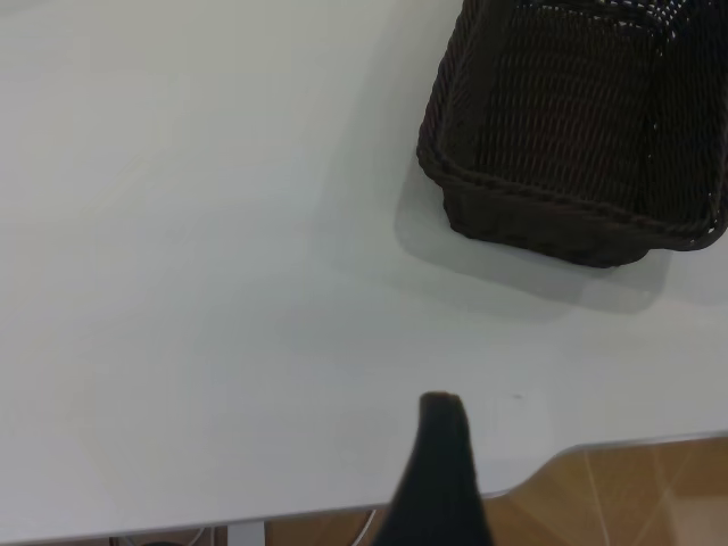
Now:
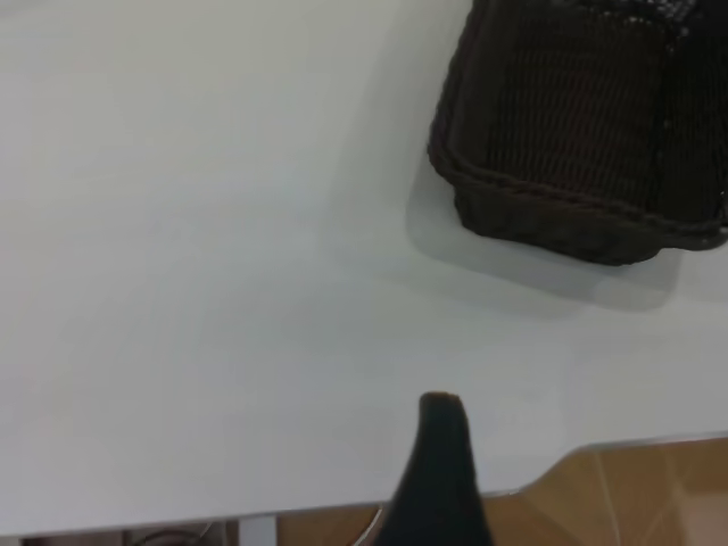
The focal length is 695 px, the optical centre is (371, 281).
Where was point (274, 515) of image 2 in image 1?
[263, 521]
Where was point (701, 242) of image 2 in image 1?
[689, 243]
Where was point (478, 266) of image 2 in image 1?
[467, 268]
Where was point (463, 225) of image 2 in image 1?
[452, 228]
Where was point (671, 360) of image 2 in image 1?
[660, 361]
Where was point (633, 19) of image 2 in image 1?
[622, 24]
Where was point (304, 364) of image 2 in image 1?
[293, 366]
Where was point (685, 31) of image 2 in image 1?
[673, 35]
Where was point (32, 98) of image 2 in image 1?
[20, 99]
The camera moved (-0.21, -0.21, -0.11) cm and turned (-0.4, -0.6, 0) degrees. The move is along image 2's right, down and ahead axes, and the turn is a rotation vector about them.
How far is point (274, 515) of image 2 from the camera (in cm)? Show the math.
In image 1: (263, 521)
Lens distortion: small
Corrected for the turn = (263, 521) rotated by (0.4, 0.6, 0) degrees = (271, 515)
Parallax in x = 271 - 274 = -3 px, too small to triangulate
Estimated depth ~ 46.7 cm
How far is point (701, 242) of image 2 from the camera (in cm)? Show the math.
In image 1: (689, 243)
Lens distortion: small
Corrected for the turn = (689, 243) rotated by (0.4, 0.6, 0) degrees = (698, 238)
Parallax in y = 238 - 242 = -4 px, too small to triangulate
Estimated depth ~ 42.5 cm
